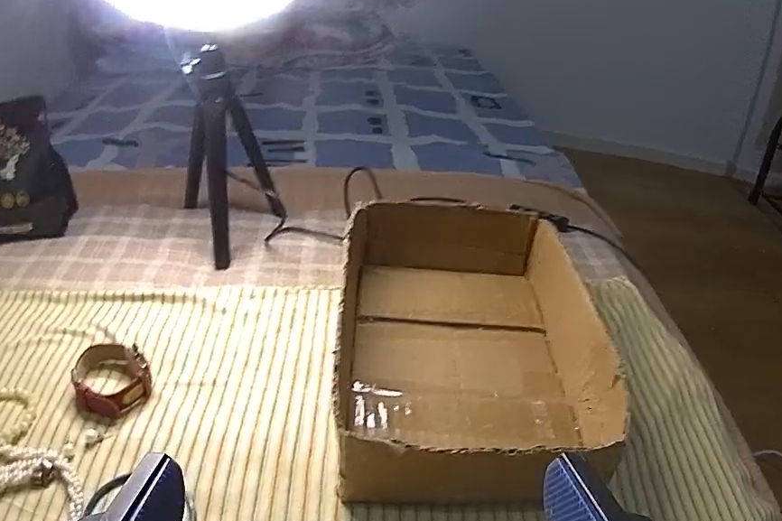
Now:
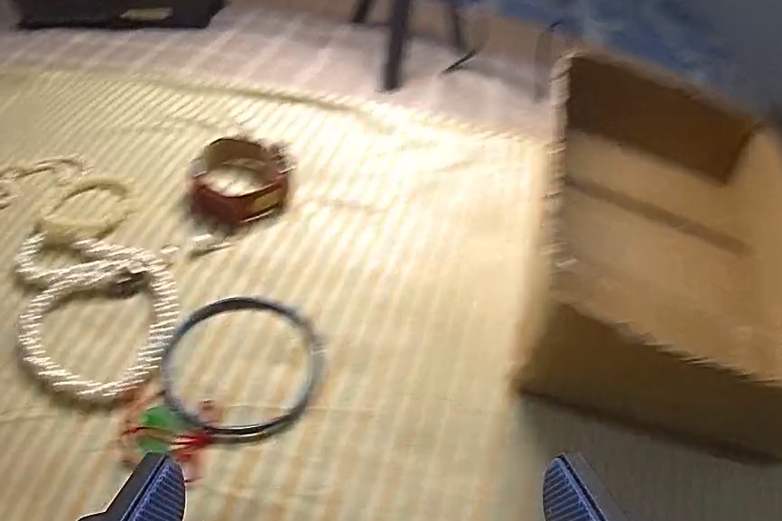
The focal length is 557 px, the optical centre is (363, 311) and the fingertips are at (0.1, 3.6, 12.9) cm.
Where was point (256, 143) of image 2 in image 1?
[120, 344]
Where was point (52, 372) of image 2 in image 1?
out of view
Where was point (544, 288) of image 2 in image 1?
[336, 427]
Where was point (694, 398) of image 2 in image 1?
[478, 477]
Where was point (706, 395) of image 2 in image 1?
[489, 472]
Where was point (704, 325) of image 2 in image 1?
[503, 409]
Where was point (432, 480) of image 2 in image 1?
out of view
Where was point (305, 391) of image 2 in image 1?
out of view
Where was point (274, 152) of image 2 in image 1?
[134, 350]
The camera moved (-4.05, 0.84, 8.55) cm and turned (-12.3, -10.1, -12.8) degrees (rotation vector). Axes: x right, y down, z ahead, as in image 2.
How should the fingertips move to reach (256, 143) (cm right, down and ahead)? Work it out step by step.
Same point in image 1: (120, 344)
Lens distortion: too large to triangulate
Depth ≈ 31.6 cm
Right of the camera ≈ -6.3 cm
Down from the camera ≈ -10.0 cm
From the fingertips = (right, down, depth) - fingertips = (-6.3, -10.0, 31.6) - (0.1, 3.6, 12.9) = (-6.4, -13.6, 18.7) cm
Between the fingers? no
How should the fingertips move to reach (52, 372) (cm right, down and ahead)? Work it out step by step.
Same point in image 1: out of view, so can't triangulate
Depth ≈ 22.5 cm
Right of the camera ≈ -14.2 cm
Down from the camera ≈ 2.8 cm
From the fingertips = (right, down, depth) - fingertips = (-14.2, 2.8, 22.5) - (0.1, 3.6, 12.9) = (-14.3, -0.8, 9.6) cm
Between the fingers? no
